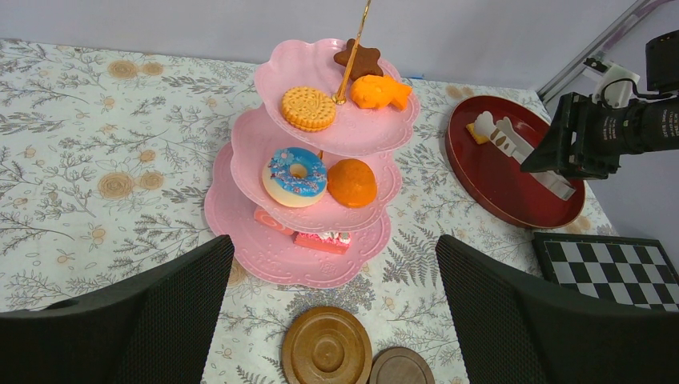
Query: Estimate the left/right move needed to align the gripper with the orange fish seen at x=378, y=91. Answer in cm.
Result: 3.7 cm to the right
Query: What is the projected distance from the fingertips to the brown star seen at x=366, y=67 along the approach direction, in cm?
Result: approx. 23.4 cm
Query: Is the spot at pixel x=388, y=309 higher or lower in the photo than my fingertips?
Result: lower
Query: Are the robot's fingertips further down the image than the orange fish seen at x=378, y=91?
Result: yes
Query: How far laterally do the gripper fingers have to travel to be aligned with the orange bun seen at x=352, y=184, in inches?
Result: 0.6 in to the right
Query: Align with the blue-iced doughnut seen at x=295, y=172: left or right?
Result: left
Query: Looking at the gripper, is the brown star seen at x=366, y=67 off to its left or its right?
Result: right
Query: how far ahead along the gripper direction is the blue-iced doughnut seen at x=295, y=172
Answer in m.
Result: approx. 0.170 m
